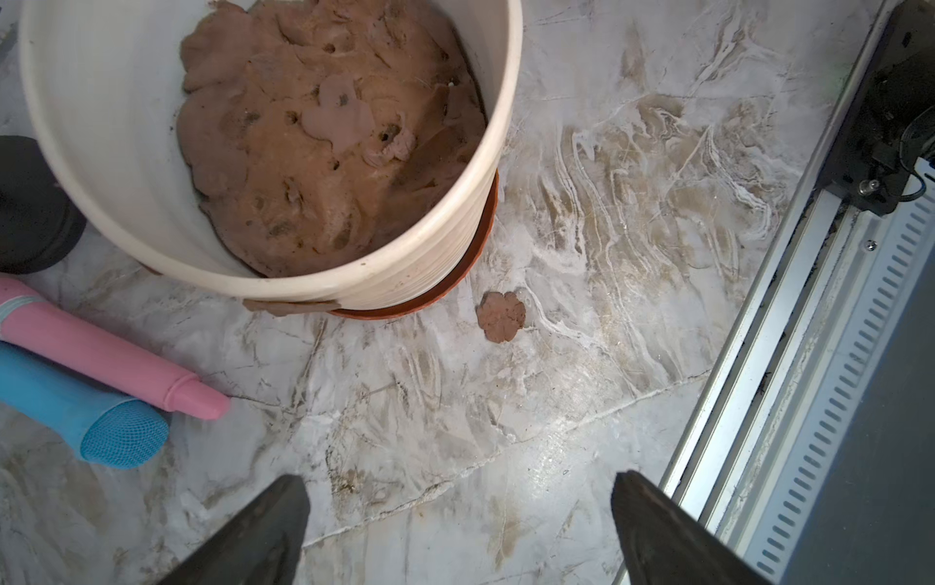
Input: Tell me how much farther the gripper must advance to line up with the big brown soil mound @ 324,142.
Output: Around 14.4 centimeters
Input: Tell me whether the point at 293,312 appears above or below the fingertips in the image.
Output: Above
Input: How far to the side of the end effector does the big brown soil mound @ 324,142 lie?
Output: 7.8 centimeters to the left
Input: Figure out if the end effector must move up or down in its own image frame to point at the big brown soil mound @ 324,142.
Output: Up
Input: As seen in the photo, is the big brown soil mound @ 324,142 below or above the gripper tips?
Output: Above
